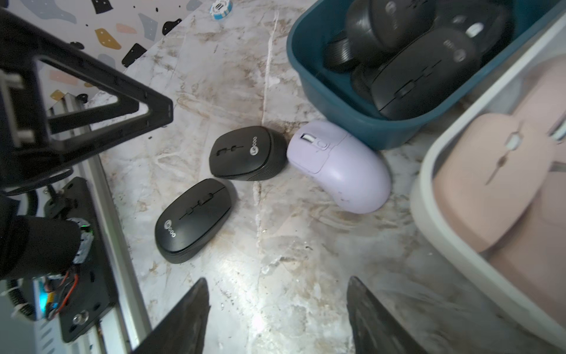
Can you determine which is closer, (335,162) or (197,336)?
(197,336)

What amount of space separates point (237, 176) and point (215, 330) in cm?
14.7

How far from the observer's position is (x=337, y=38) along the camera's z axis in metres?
0.21

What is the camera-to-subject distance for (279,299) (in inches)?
7.55

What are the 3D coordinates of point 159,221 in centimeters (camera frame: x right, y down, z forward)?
(-13.2, 4.7, 22.0)

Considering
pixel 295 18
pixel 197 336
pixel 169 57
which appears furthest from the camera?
pixel 169 57

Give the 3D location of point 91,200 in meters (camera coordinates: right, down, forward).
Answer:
(-0.275, 0.033, 0.291)

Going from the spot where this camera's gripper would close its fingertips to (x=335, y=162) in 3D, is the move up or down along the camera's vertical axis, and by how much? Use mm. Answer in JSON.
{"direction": "up", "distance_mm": 62}

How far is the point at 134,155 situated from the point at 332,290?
0.32 m

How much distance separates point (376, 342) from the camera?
0.07 m

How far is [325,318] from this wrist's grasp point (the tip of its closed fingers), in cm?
11.5

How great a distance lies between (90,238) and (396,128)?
0.37 metres

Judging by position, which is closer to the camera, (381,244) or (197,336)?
(197,336)

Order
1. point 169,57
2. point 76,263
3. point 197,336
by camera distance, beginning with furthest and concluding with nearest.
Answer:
1. point 169,57
2. point 76,263
3. point 197,336

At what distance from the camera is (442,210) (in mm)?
158

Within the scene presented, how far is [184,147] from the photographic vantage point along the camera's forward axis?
0.28m

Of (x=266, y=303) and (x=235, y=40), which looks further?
(x=235, y=40)

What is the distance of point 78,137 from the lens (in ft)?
0.34

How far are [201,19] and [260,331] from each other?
18.15 inches

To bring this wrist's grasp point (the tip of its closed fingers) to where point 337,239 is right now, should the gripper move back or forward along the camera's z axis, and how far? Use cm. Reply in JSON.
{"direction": "forward", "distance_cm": 10.0}

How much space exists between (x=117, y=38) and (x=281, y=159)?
43.9 centimetres

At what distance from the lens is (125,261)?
24.9 cm

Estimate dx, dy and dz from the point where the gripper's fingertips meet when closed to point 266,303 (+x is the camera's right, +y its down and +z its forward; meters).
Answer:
(-0.012, 0.066, 0.098)

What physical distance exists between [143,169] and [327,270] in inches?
10.99

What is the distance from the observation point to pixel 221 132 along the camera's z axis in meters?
0.27

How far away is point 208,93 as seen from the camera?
0.989ft

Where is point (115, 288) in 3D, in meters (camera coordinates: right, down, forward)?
(-0.197, 0.126, 0.239)
